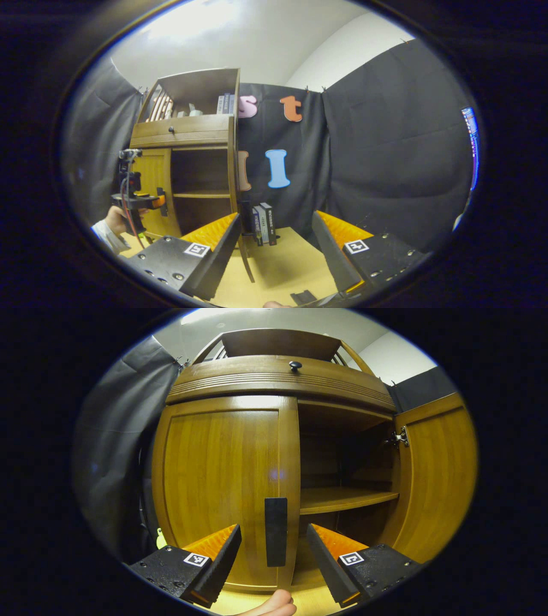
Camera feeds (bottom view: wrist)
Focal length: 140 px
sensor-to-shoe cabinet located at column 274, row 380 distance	216 millimeters
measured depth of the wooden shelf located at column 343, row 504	226 millimeters
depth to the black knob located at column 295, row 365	206 millimeters
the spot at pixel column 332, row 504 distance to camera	237 millimeters
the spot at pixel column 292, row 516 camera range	199 millimeters
